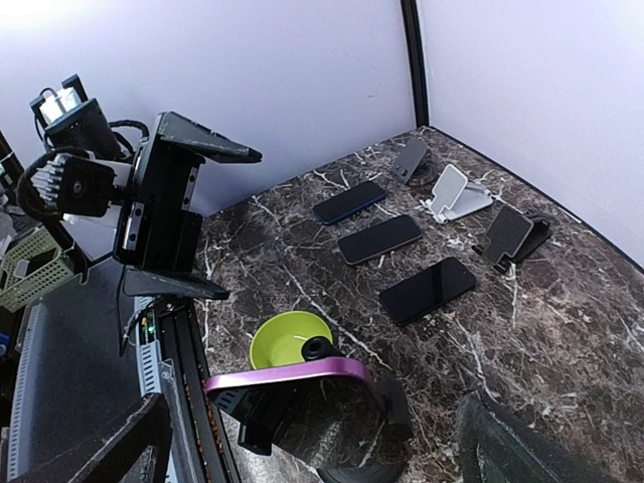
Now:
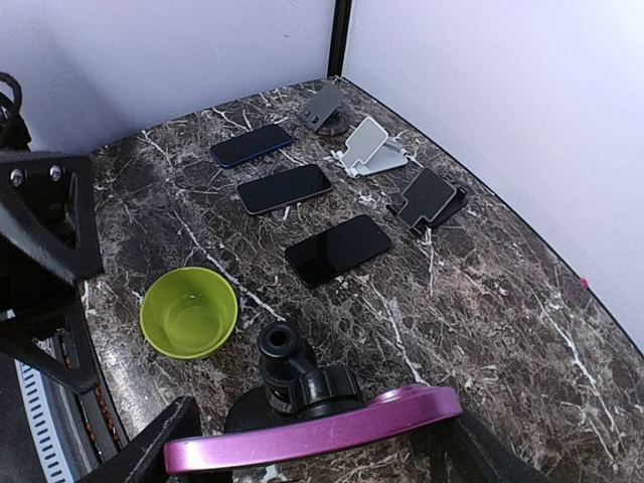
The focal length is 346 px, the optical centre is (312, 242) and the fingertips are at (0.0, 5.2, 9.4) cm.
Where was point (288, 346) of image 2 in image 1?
[320, 351]
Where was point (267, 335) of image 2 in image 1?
[309, 345]
